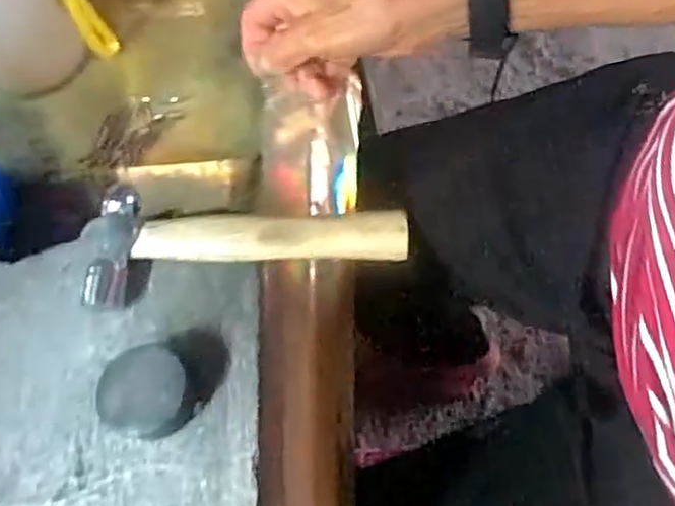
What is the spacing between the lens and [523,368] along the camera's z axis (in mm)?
463

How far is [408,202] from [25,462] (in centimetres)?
27.9

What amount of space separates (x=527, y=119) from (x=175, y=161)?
0.800ft

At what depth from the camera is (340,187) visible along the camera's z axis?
465 mm

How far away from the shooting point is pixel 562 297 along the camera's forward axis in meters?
0.470

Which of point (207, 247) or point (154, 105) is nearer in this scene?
point (207, 247)

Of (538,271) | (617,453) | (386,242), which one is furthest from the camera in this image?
(538,271)

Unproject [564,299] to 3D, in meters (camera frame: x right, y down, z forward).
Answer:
(0.160, 0.033, 0.469)

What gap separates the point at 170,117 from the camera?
0.459 m

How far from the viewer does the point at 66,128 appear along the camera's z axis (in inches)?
18.34

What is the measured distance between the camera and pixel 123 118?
1.513 ft

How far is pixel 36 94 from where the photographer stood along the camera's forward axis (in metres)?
0.473

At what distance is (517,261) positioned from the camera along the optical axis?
485mm

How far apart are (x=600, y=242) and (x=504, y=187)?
8.0 cm

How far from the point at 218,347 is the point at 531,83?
0.949 feet

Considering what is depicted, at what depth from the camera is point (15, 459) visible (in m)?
0.341

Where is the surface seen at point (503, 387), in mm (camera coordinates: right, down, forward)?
(113, 90, 461)

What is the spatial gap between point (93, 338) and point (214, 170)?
0.421 feet

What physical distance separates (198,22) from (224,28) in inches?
0.78

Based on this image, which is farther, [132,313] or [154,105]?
[154,105]

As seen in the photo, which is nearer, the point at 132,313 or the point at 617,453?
the point at 132,313

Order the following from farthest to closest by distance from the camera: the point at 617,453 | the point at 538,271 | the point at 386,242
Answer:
the point at 538,271
the point at 617,453
the point at 386,242

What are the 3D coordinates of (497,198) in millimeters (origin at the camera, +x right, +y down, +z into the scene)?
(119, -41, 495)
